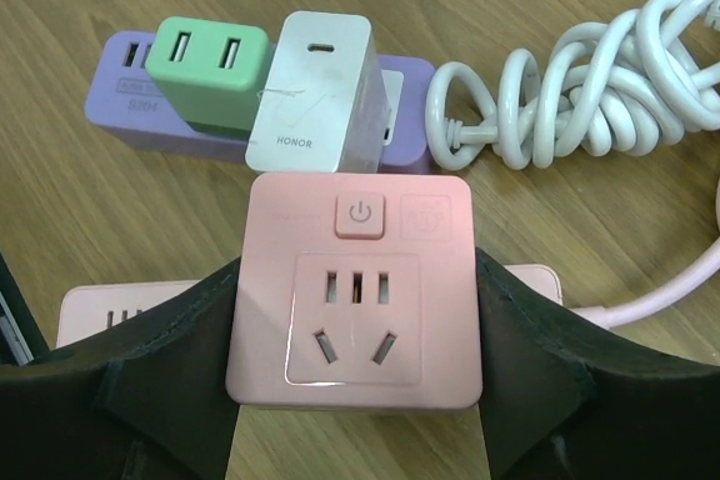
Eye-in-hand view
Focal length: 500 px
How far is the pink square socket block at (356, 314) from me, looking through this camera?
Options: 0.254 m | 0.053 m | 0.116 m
0.116 m
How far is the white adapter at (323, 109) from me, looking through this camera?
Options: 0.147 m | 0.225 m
0.147 m
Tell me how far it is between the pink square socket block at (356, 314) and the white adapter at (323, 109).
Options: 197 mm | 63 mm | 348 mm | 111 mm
63 mm
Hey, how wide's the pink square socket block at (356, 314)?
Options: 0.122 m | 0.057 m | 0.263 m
0.057 m
